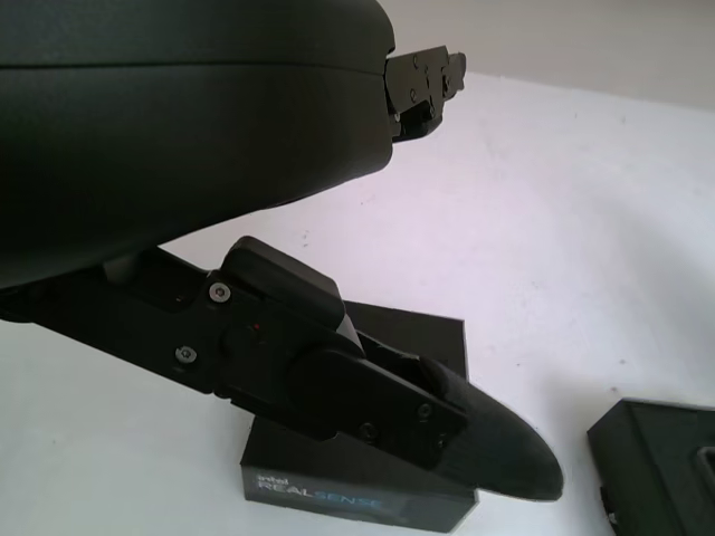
lens-to-pixel (x=703, y=191) distance	0.366 metres
lens-to-pixel (x=409, y=249) distance	0.296 metres
lens-to-pixel (x=592, y=216) distance	0.334 metres
lens-to-pixel (x=563, y=299) distance	0.282 metres
lens-to-pixel (x=570, y=142) distance	0.386 metres
lens-to-pixel (x=619, y=89) distance	0.439 metres
depth of pixel (x=141, y=500)	0.188 metres
distance from pixel (x=141, y=500) to pixel (x=703, y=191)	0.455 metres
